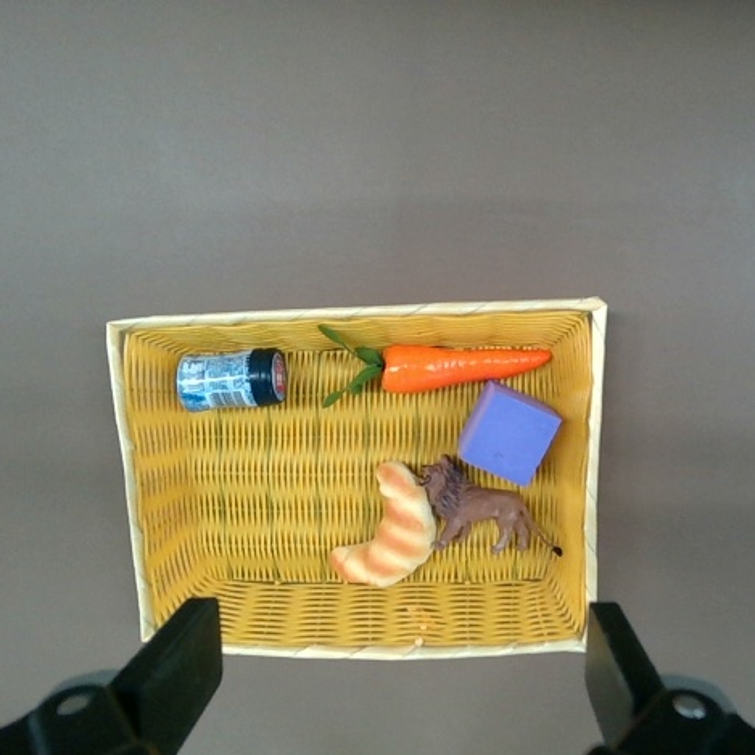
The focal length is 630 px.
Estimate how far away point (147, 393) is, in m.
0.515
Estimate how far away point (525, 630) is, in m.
0.524
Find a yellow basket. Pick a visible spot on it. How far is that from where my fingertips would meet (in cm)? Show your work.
Where the fingertips would meet: at (410, 615), depth ≈ 16.4 cm
Yellow basket: at (242, 495), depth ≈ 56.6 cm
Forward = object depth - fingertip depth = 56.6 - 16.4 = 40.2 cm
Right of the fingertips ≈ -18.0 cm
Down from the fingertips ≈ 3.7 cm
Straight-line distance = √(forward² + right² + down²) = √(40.2² + (-18.0)² + 3.7²) = 44.2 cm
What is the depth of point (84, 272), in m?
0.543
